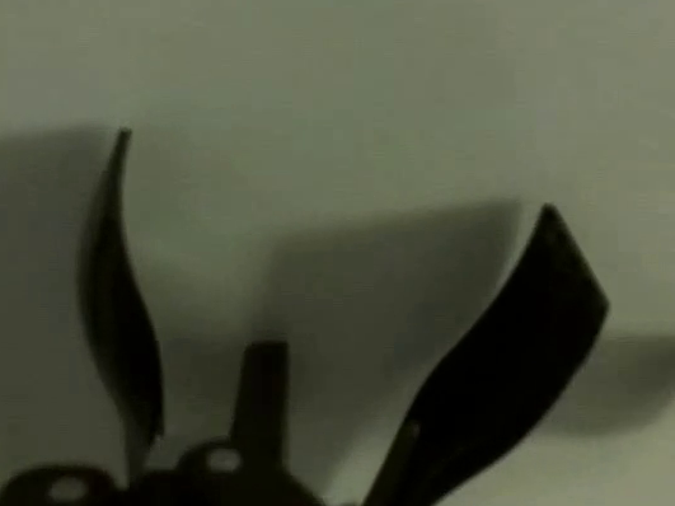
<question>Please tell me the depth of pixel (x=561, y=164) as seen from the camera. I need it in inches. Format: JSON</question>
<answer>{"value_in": 5.7}</answer>
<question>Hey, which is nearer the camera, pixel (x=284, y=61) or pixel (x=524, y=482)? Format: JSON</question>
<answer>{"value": "pixel (x=284, y=61)"}</answer>
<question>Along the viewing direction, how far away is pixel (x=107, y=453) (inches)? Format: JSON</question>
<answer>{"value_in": 6.7}</answer>
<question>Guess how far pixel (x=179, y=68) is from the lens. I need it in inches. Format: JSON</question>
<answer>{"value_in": 5.3}</answer>
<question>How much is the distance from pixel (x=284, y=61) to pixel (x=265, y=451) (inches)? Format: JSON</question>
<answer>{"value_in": 2.2}</answer>
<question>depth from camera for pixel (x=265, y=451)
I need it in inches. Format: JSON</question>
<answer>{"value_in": 4.8}</answer>
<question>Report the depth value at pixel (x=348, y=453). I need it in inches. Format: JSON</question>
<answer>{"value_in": 6.8}</answer>
